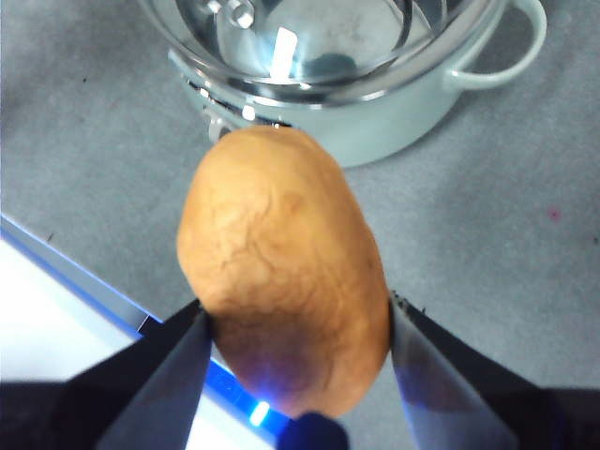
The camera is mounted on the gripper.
Prompt: Who's closer to the camera, the potato at x=282, y=272 or the spot at pixel x=146, y=156? Reply in plain English.
Response: Going with the potato at x=282, y=272.

Prompt: Point to the lid.
Response: x=309, y=48

Prompt: Point to the pot, then give the depth in cm.
Response: x=394, y=112, 27.3 cm

Prompt: please estimate depth for the spot at pixel x=138, y=101
(Unit: cm) Reply in plain English.
Response: Roughly 41.5 cm from the viewpoint.

